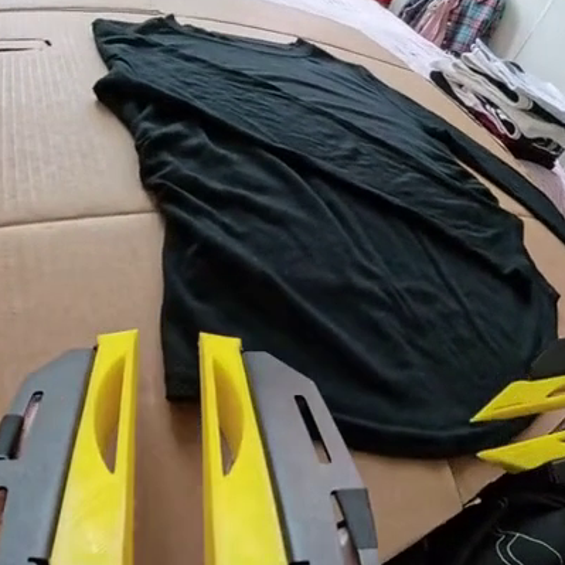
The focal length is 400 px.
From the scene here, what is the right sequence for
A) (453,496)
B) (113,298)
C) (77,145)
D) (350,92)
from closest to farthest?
1. (113,298)
2. (453,496)
3. (77,145)
4. (350,92)

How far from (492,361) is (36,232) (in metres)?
0.416

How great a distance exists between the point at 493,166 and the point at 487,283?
1.407 feet

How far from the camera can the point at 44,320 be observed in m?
0.205

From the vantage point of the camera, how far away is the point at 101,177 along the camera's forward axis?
0.980 ft

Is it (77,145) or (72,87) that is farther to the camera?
(72,87)

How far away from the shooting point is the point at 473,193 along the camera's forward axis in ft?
1.804

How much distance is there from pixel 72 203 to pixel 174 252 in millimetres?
90

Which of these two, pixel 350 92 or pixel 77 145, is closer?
pixel 77 145

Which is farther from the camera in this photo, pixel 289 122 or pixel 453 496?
pixel 289 122

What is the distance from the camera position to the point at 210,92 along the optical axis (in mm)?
450

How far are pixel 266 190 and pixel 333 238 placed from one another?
72mm

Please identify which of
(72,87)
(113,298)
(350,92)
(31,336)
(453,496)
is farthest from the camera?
(350,92)

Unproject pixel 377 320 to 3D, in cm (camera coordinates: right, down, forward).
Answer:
(7.7, 2.9, 32.5)

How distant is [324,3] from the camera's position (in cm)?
143.7

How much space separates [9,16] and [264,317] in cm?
64.5

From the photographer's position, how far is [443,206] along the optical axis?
499 millimetres

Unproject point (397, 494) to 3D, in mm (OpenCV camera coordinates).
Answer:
(87, 140, 253)

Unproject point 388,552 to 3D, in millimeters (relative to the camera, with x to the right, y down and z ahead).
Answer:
(81, 169, 225)

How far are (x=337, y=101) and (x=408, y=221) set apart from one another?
0.262 m

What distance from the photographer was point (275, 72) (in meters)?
0.578

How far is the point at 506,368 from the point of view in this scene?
0.382m

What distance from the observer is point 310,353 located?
0.905ft
